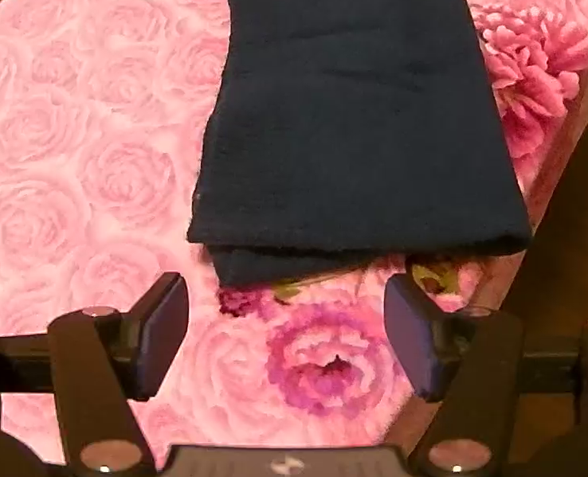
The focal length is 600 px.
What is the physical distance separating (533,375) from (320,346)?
0.39 metres

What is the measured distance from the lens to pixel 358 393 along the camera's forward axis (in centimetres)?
45.6

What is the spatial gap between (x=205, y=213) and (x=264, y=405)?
6.57 inches

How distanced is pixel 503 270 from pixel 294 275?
19.7cm

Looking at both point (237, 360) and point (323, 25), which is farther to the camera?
point (323, 25)

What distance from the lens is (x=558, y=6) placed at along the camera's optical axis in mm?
619

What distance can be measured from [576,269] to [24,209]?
36.29 inches

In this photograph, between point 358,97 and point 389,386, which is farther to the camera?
point 358,97

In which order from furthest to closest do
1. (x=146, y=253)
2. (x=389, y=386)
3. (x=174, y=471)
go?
(x=146, y=253) → (x=389, y=386) → (x=174, y=471)

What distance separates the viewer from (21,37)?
2.274ft

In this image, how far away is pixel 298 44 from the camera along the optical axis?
58.2cm

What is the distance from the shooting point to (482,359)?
87mm

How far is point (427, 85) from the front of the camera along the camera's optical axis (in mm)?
552

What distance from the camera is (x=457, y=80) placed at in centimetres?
55.3

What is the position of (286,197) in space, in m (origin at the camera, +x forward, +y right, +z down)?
(0.503, -0.006, -0.035)

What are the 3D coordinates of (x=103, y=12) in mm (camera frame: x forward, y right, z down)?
(697, -248, -286)

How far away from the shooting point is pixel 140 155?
584 mm

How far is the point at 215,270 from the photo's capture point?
50.4cm

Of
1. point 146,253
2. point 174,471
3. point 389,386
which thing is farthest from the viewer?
point 146,253

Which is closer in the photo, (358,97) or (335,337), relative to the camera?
(335,337)

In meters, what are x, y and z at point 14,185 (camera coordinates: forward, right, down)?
(0.586, -0.299, -0.049)

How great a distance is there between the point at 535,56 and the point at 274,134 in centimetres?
30.3

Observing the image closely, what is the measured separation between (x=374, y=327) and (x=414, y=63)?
10.52 inches
